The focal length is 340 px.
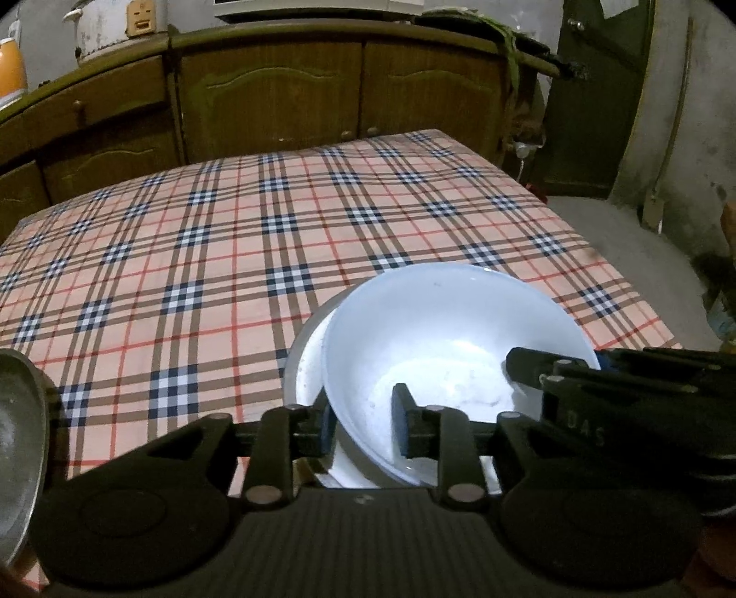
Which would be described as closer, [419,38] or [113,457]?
[113,457]

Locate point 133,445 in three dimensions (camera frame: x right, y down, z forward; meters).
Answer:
(-0.156, 0.087, 0.177)

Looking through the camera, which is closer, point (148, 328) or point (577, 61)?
point (148, 328)

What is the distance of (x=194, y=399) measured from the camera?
208 millimetres

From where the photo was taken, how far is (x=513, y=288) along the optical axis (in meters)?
0.179

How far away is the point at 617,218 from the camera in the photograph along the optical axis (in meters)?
1.559

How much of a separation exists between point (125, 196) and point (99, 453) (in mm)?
420

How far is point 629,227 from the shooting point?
4.956 feet

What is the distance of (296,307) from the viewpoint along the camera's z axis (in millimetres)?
274

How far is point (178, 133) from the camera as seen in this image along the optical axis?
55.9 centimetres

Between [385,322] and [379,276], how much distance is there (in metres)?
0.024

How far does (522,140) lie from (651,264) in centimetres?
104.4

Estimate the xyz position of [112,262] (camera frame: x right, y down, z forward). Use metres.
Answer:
(-0.283, -0.058, 0.303)

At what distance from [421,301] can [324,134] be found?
1.985 ft

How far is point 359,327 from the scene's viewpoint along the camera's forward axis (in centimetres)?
16.9

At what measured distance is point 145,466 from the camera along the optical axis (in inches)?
2.38

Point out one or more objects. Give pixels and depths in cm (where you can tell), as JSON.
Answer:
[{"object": "pale blue bowl", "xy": [441, 331], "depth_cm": 19.1}, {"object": "metal dish", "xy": [18, 436]}]

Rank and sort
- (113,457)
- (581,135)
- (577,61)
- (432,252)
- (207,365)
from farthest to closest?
(581,135) → (577,61) → (432,252) → (207,365) → (113,457)
